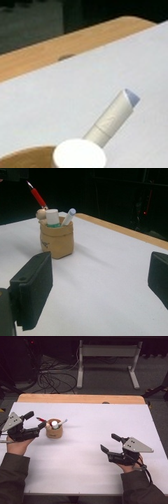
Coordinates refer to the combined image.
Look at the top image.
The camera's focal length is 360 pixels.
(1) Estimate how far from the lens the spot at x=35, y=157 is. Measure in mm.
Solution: It's about 221 mm away.
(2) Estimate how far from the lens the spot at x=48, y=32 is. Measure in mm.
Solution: It's about 2228 mm away.
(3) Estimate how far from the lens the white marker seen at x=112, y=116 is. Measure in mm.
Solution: It's about 207 mm away.
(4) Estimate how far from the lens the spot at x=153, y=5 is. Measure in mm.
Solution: It's about 1289 mm away.
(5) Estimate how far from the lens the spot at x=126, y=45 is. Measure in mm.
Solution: It's about 571 mm away.
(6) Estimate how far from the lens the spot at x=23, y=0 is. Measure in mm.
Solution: It's about 2563 mm away.
